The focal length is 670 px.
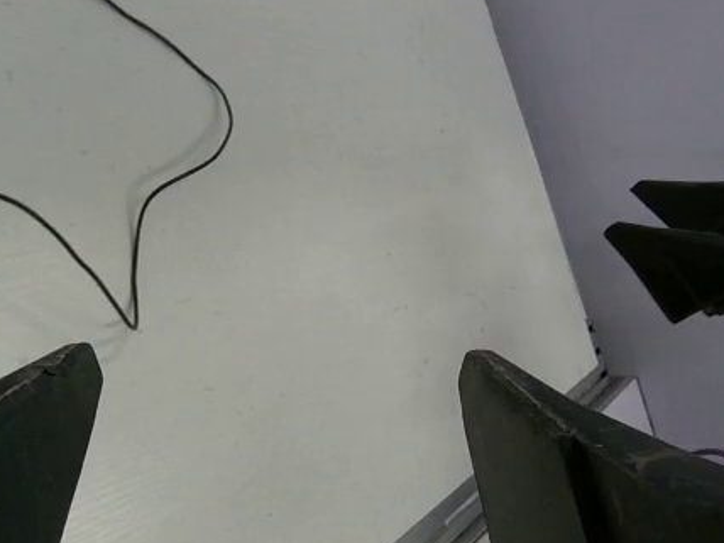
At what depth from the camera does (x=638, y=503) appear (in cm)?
7.4

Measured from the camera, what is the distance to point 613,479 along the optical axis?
3.16 inches

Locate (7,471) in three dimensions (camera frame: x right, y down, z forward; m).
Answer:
(-0.057, 0.032, 0.100)

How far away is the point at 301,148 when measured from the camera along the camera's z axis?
49.4 cm

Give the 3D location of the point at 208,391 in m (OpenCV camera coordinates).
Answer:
(-0.090, 0.071, 0.383)

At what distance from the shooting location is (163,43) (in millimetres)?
416

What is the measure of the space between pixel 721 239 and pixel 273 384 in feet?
1.00

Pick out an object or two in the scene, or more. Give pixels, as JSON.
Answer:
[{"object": "cord", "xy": [229, 120]}]

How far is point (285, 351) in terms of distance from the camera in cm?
43.6

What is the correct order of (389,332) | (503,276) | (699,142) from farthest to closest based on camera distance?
(699,142)
(503,276)
(389,332)

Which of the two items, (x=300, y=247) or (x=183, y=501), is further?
(x=300, y=247)

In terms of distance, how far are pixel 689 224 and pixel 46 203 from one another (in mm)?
469

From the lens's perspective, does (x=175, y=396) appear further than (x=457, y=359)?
No

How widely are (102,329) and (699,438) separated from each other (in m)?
0.77

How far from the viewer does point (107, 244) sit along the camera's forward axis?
1.161ft

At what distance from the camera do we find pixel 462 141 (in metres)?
0.68

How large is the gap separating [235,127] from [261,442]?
8.22 inches

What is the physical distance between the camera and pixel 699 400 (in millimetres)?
837
